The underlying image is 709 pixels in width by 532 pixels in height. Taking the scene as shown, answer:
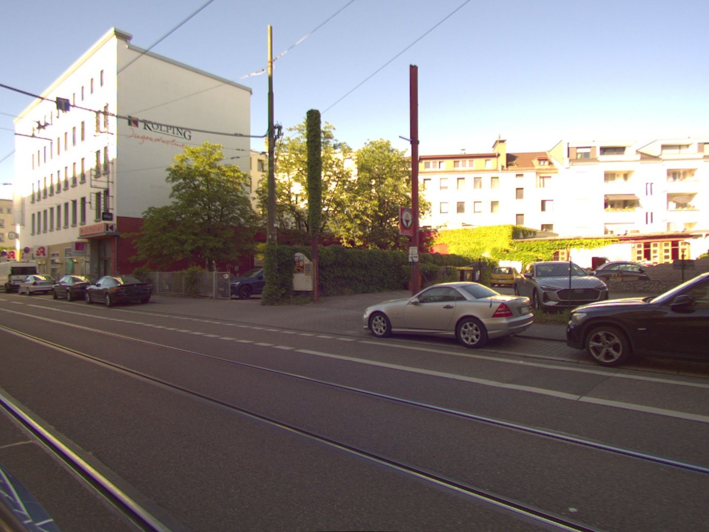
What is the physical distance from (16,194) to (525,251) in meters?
51.6

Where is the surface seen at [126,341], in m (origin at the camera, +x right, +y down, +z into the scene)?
(-5.13, 1.65, 10.03)

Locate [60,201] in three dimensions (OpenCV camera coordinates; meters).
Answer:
(-26.01, -5.58, 39.28)

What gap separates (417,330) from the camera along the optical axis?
32.1 feet

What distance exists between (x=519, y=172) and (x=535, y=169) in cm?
229

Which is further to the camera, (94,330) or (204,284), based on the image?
(204,284)

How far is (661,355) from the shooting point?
6.65 meters

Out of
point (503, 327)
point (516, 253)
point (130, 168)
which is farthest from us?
point (516, 253)

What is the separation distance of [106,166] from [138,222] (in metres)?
4.25

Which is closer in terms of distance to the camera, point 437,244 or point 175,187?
point 175,187

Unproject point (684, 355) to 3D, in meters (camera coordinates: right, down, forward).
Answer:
(4.95, 1.30, 6.58)

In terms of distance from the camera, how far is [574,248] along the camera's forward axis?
34.9 m

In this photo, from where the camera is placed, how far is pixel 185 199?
28.6m

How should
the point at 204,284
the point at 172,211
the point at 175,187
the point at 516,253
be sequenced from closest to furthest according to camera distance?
the point at 204,284 → the point at 172,211 → the point at 175,187 → the point at 516,253

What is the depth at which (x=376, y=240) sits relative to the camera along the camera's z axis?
4040 cm

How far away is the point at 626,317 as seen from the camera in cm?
700

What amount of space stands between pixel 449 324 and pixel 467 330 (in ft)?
1.34

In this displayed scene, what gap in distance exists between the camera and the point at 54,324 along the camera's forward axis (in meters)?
13.5

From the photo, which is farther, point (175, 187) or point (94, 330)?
point (175, 187)

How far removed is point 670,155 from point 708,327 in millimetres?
56998

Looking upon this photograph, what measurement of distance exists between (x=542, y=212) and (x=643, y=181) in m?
11.6

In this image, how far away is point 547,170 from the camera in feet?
183

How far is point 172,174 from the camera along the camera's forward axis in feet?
112
